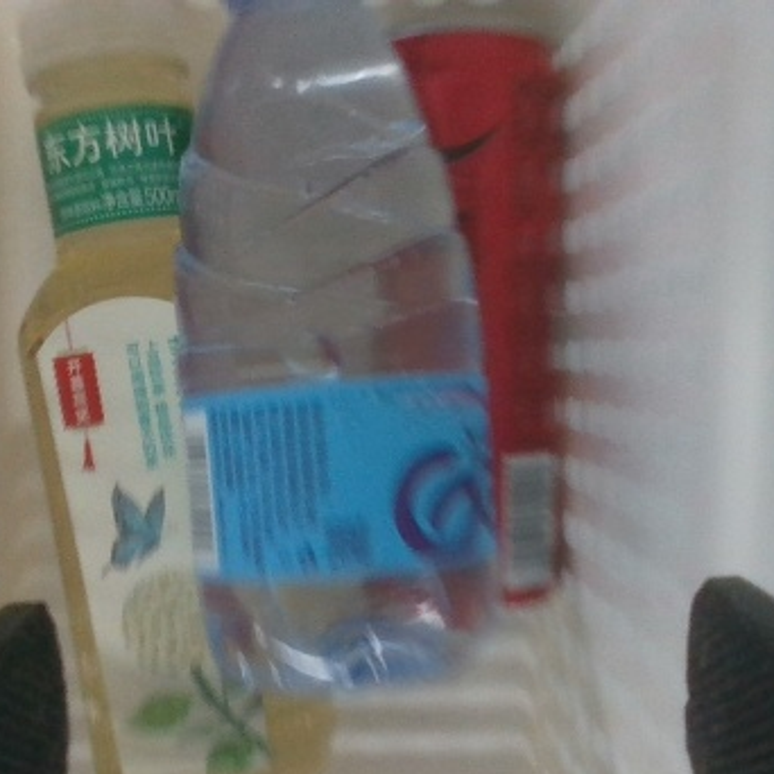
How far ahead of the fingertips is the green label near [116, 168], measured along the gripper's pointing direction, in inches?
6.1 inches.
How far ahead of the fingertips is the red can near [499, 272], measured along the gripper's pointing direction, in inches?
5.5 inches.
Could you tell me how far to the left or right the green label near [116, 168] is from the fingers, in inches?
Left by 2.4 inches.
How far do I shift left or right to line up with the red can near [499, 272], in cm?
Right by 3.1 centimeters.
